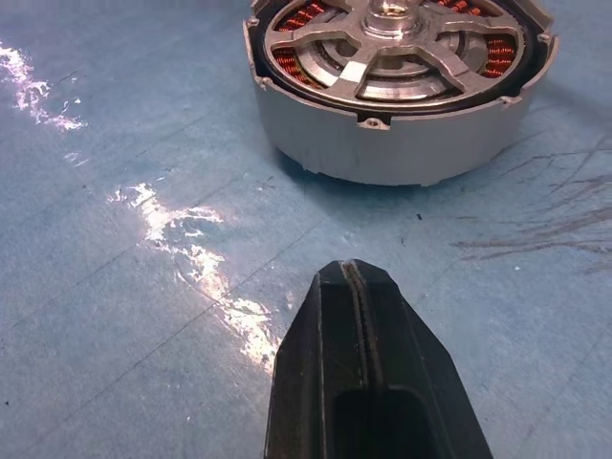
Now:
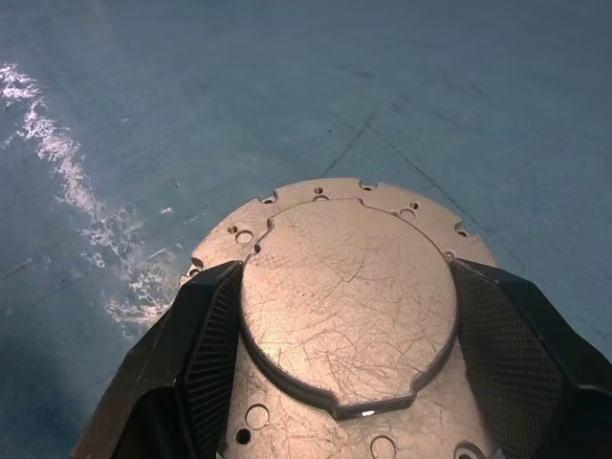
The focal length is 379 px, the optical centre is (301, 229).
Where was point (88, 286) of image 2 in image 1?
[135, 86]
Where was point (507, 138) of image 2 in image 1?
out of view
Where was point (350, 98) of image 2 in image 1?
out of view
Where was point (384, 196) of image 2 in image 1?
out of view
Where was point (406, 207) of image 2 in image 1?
out of view
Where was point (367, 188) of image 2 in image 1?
out of view
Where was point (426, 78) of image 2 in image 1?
out of view
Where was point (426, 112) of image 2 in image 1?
out of view
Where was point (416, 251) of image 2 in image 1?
out of view
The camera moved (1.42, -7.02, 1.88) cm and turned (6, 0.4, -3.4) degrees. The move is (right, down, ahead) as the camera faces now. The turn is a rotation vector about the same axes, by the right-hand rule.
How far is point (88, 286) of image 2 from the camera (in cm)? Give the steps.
Match in image 1: (135, 86)
Lens distortion: small
With the camera's turn undone = (135, 86) rotated by (-6, -0.4, 3.4) degrees = (145, 120)
Parallax in y = 120 - 286 = -166 px
Pixels from centre = 120 - 229 = -109 px
Depth = (focal length × move down - pixels from centre × move ahead) / parallax = (379 × (-7.02) - (-109) × 1.88) / (-166) = (-2660.58 - (-204.92)) / (-166) = -2455.66 / (-166) = 14.8 cm
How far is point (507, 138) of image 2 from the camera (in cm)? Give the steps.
Match in image 1: out of view, so can't triangulate
Depth ≈ 20.1 cm
